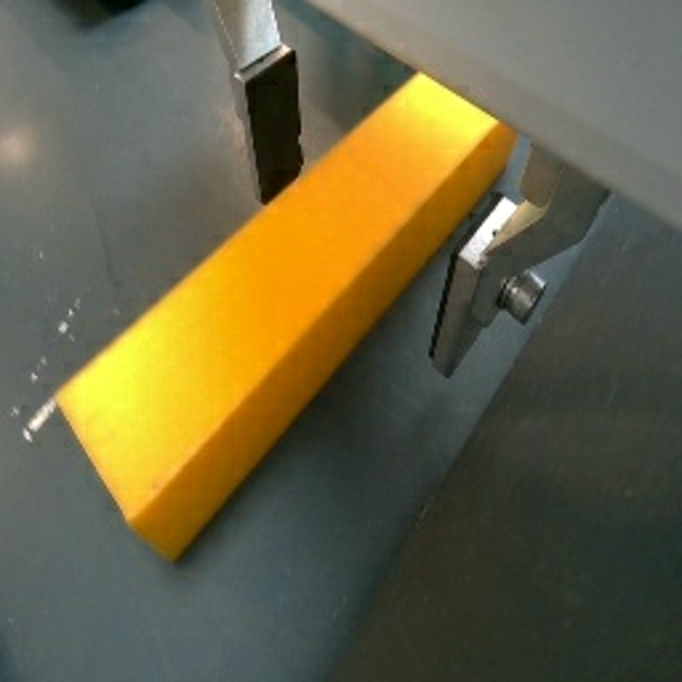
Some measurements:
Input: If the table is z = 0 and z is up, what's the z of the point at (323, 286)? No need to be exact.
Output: around 0.04 meters
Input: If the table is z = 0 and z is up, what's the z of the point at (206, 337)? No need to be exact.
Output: around 0.04 meters
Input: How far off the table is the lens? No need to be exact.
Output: around 0.14 meters
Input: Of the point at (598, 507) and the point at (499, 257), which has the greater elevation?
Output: the point at (499, 257)
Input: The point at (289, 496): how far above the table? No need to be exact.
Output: around 0.00 meters
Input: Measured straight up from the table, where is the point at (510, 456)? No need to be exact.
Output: around 0.02 meters
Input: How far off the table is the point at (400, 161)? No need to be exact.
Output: around 0.04 meters
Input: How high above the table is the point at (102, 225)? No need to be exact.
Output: around 0.00 meters
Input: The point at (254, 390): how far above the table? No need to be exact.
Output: around 0.04 meters
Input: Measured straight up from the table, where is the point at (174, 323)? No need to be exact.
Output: around 0.04 meters
